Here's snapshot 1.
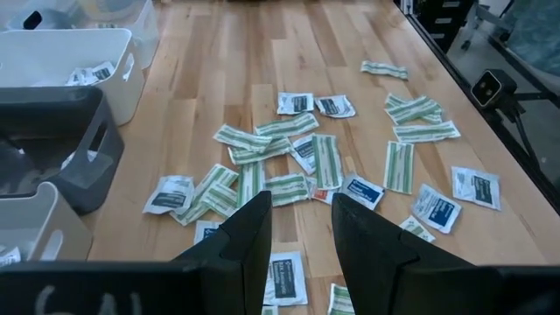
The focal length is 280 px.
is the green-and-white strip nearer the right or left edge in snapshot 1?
right
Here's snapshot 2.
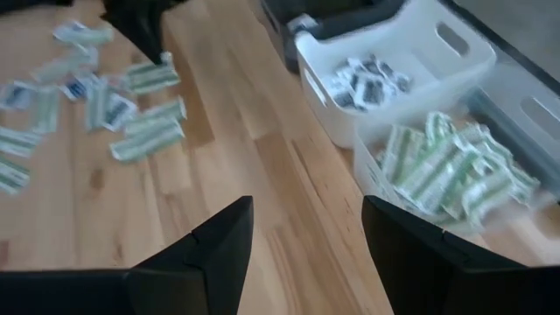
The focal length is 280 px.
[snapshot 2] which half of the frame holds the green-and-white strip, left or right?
left
